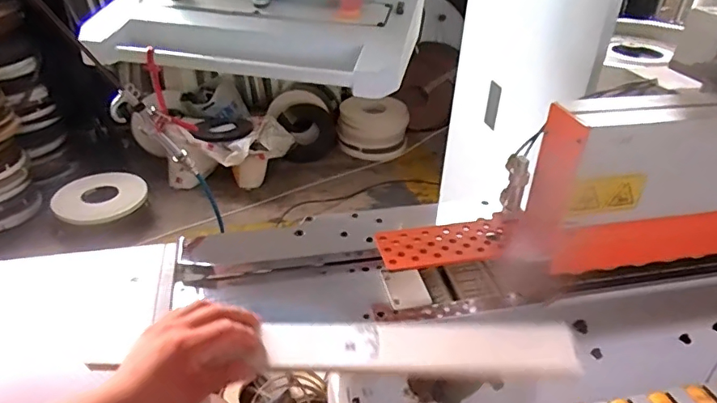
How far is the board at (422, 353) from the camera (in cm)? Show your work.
Endpoints: (265, 349), (576, 349)
Real span ~ 32.6 cm
Apparent span = 576 - 265 = 311 px
Focal length ~ 510 px
Depth = focal length * real span / apparent span = 510 * 32.6 / 311 = 53.5 cm
